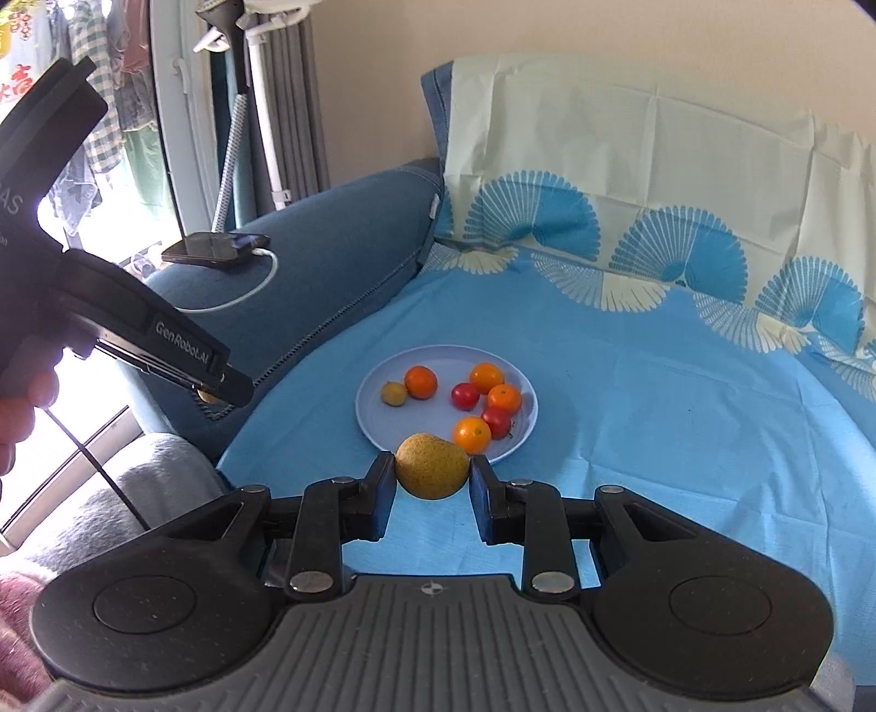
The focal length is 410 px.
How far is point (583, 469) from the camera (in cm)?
37.9
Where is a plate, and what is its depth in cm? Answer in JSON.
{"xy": [387, 426], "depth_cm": 42.7}
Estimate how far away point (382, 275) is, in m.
0.638
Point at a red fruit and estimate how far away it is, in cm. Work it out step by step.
Pixel: (500, 424)
Edges: (490, 406), (506, 435)
Apparent size = √((506 − 490)² + (435 − 406)²) = 33 px
Real size ≈ 3.5 cm
Depth = focal length × real size ÷ apparent size = 410 × 3.5 ÷ 33 = 43.5 cm
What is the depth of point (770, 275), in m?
0.535
